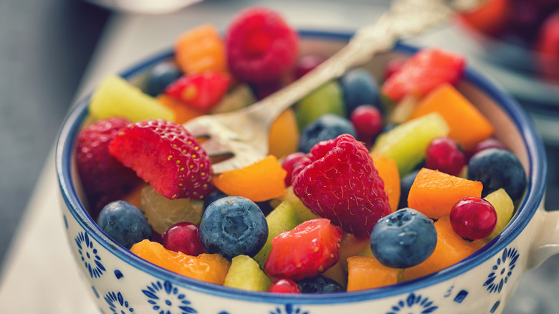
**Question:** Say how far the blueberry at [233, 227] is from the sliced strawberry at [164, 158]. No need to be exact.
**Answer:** The distance is about 1 inch.

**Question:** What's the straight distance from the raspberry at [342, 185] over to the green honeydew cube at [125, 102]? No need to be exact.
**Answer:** About 3 inches, straight-line.

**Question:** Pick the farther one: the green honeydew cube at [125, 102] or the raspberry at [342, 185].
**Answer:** The green honeydew cube.

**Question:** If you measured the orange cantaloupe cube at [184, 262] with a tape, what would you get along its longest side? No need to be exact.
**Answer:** Estimated 1 inch.

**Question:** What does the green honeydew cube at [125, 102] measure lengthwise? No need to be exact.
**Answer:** Approximately 1 inch.

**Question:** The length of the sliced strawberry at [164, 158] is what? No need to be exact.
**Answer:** It's about 1 inch long.

